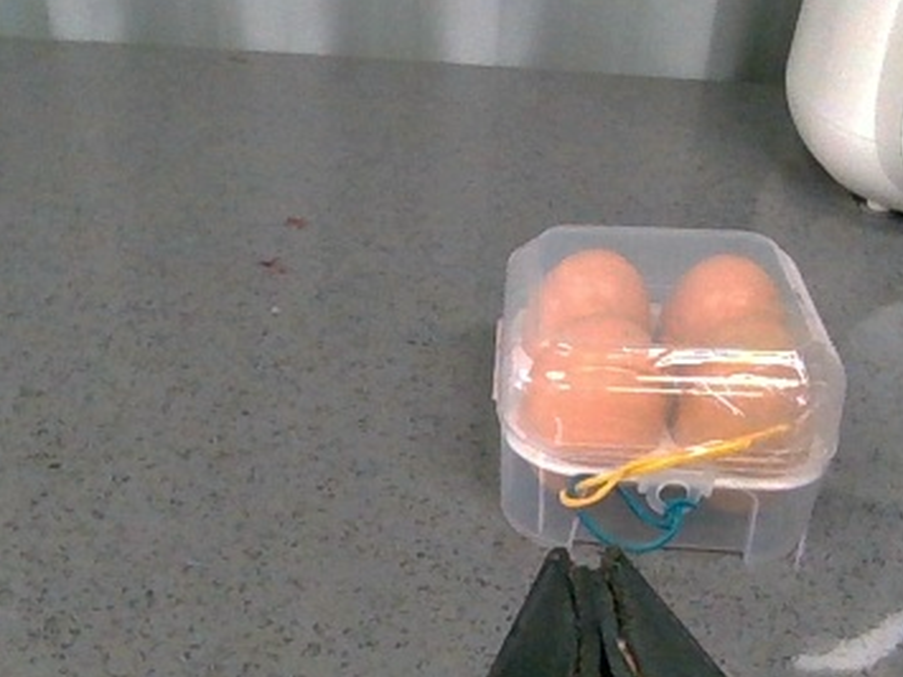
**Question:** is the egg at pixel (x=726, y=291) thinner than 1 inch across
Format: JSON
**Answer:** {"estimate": false}

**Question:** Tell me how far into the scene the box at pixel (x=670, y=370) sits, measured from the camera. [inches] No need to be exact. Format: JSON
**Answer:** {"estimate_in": 11}

